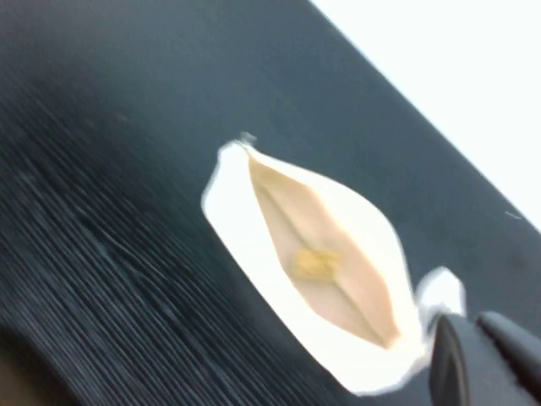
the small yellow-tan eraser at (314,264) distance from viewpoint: 435 mm
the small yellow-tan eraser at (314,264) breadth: 25 mm
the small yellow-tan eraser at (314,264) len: 35 mm
